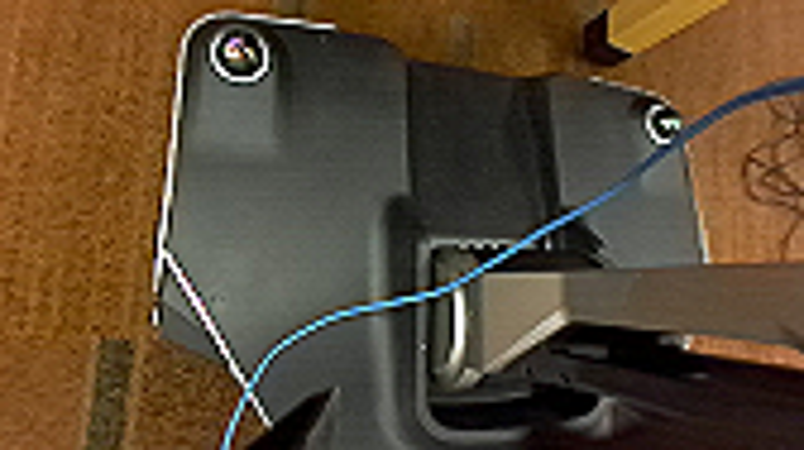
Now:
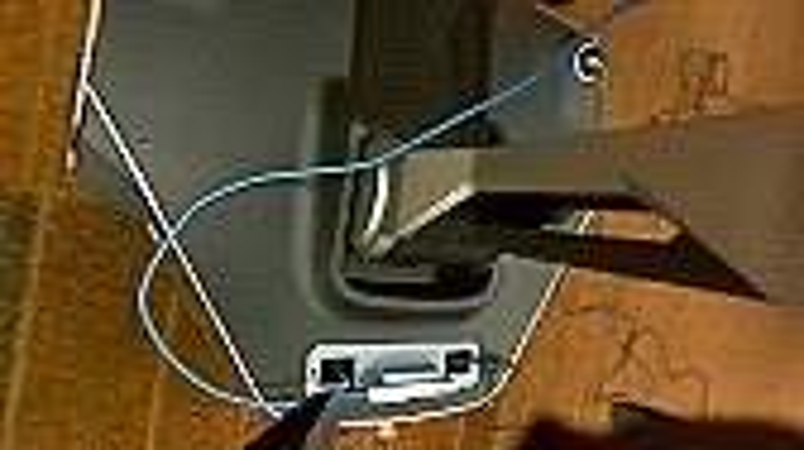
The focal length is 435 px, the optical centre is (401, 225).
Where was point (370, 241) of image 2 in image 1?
[455, 375]
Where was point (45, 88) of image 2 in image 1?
[139, 239]
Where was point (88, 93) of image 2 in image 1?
[165, 258]
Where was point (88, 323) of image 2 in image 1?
out of view
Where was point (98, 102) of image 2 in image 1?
[174, 266]
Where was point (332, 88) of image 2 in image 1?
[394, 208]
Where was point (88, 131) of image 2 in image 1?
[167, 294]
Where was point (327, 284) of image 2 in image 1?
[413, 423]
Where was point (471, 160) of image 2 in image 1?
[559, 286]
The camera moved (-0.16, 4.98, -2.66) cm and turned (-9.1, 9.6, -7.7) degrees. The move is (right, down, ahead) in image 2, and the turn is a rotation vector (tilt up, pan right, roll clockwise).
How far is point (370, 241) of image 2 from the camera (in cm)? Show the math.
Same point in image 1: (455, 375)
Lens distortion: small
Without the rotation = (455, 375) rotated by (9.1, -9.6, 7.7) degrees = (366, 302)
Parallax in y = 302 − 241 = 61 px
Pixels from centre = 302 − 225 = 77 px
Depth = (focal length × move down − pixels from centre × move ahead) ÷ parallax = (435 × 4.98 − 77 × (-2.66)) ÷ 61 = (2166.3 − (-204.82)) ÷ 61 = 2371.12 ÷ 61 = 38.9 cm
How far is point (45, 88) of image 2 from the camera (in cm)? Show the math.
Same point in image 1: (139, 239)
Lens distortion: small
Without the rotation = (139, 239) rotated by (9.1, -9.6, 7.7) degrees = (28, 121)
Parallax in y = 121 − 88 = 33 px
Pixels from centre = 121 − 225 = -104 px
Depth = (focal length × move down − pixels from centre × move ahead) ÷ parallax = (435 × 4.98 − (-104) × (-2.66)) ÷ 33 = (2166.3 − 276.64) ÷ 33 = 1889.66 ÷ 33 = 57.3 cm
